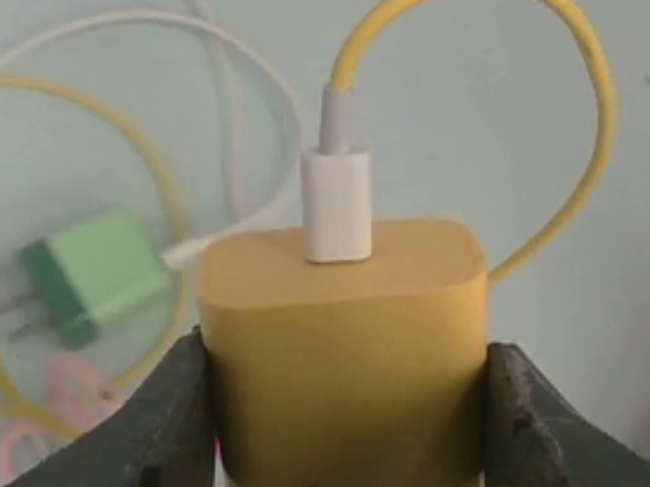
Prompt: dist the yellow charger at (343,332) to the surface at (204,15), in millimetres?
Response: approx. 320mm

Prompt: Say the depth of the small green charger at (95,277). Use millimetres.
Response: approx. 350mm

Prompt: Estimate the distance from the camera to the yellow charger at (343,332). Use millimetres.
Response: approx. 132mm

